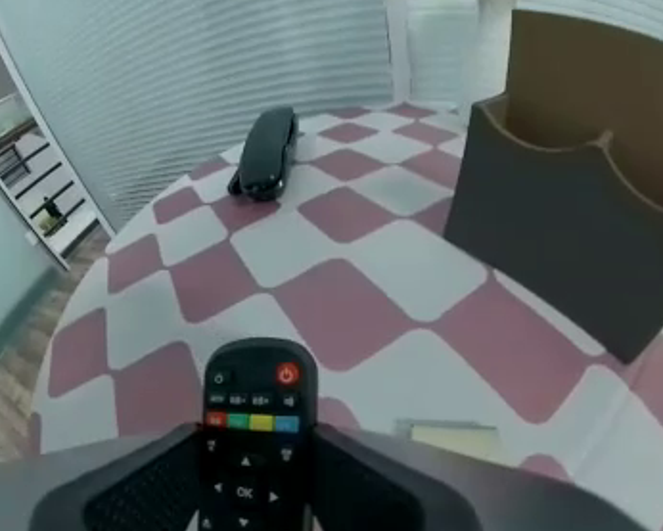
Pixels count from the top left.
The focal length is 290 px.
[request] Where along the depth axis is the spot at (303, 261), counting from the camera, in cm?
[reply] 23.3 centimeters
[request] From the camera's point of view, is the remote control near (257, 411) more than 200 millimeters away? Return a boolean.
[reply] false
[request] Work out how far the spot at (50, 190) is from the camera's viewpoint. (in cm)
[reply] 159.7 centimeters
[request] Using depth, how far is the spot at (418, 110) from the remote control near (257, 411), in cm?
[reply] 54.0 centimeters
